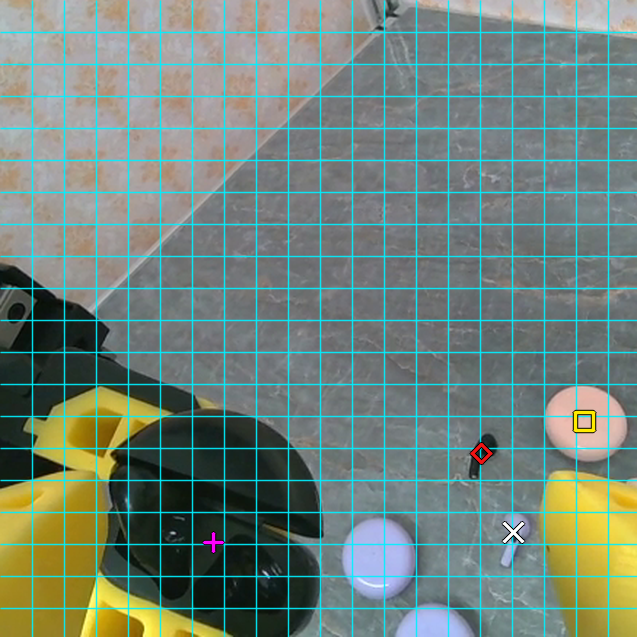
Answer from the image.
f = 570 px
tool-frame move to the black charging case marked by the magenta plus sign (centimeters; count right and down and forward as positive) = -2.3, +2.8, +1.4
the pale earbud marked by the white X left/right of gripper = right
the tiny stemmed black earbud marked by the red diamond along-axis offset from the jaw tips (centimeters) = 23.4
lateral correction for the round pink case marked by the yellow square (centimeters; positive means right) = +17.0
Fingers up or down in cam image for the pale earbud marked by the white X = down
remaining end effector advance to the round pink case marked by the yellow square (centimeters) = 22.0
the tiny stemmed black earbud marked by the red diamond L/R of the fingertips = right
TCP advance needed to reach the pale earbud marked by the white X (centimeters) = 18.1
